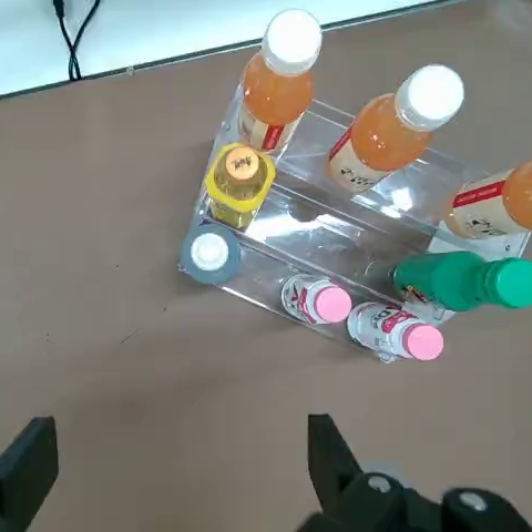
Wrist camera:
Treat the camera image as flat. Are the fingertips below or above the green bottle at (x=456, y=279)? Below.
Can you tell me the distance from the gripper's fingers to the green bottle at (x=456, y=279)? 0.386 m.
